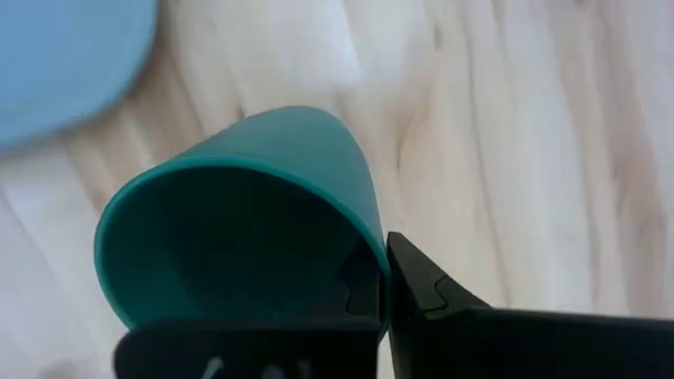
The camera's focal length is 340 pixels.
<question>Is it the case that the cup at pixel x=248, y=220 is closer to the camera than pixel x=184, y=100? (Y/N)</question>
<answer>Y</answer>
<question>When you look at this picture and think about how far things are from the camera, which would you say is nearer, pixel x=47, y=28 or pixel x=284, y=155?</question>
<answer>pixel x=284, y=155</answer>
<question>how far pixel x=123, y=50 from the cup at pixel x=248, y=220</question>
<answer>122mm</answer>
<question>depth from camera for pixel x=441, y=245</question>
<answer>220mm</answer>
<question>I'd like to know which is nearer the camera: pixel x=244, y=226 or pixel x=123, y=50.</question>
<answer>pixel x=244, y=226</answer>
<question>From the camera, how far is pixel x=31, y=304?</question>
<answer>214mm</answer>
